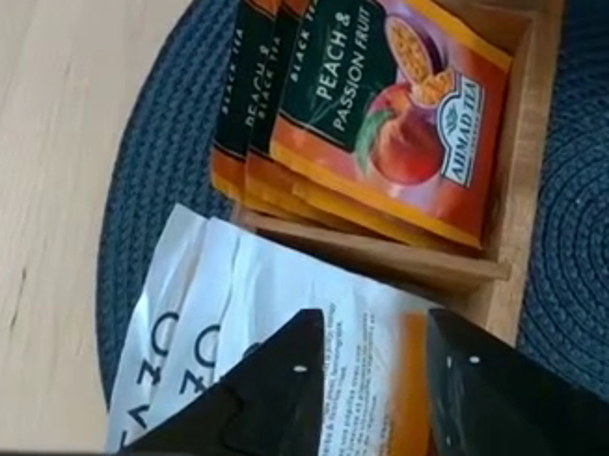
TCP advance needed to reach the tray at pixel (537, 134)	0.065 m
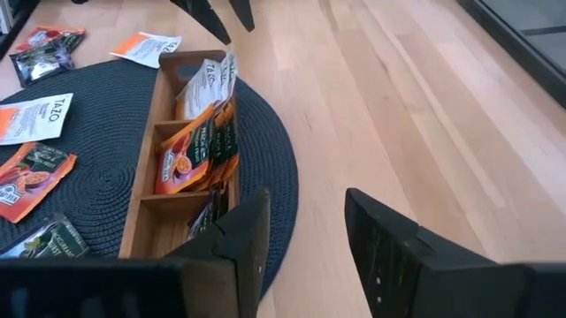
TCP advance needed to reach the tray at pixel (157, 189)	0.120 m
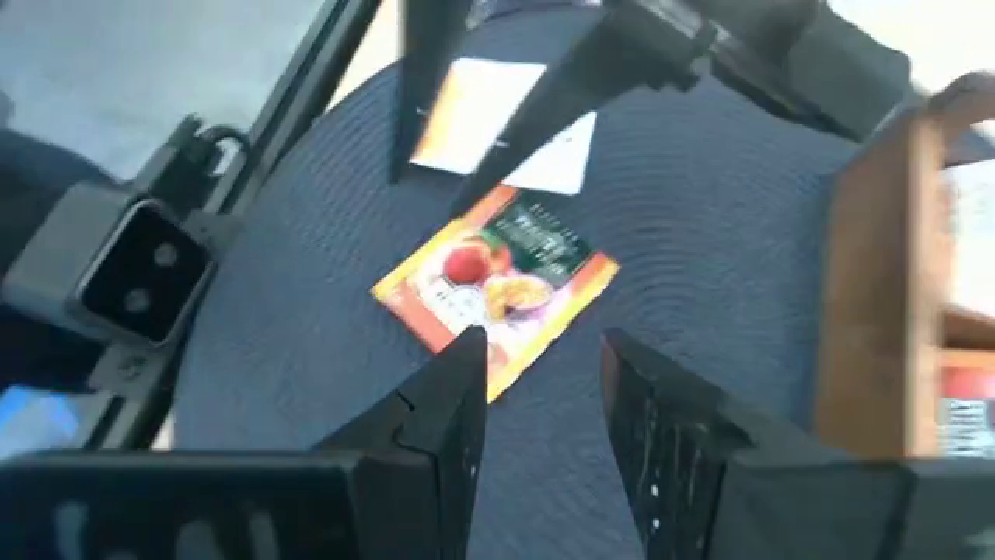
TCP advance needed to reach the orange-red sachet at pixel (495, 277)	0.096 m
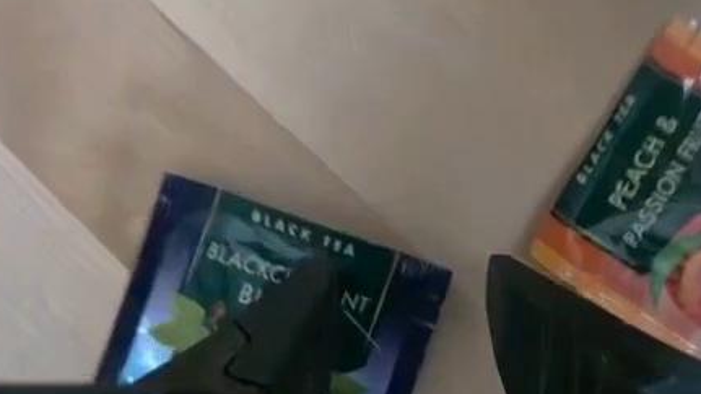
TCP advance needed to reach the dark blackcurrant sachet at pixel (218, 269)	0.007 m
